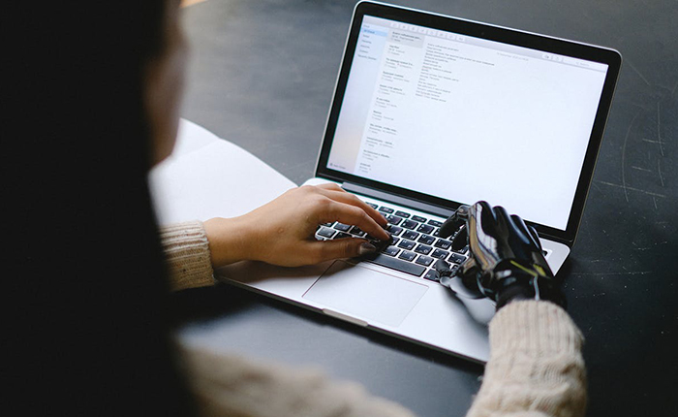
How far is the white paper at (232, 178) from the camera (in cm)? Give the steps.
Endpoints: (181, 122), (296, 187)
Physical size ≈ 21.0 cm
Size in pixels = √((296 − 181)² + (187 − 122)²) = 132 px
Focal length ≈ 610 px
Distance = focal length × physical size ÷ size in pixels = 610 × 21.0 ÷ 132 = 97.0 cm
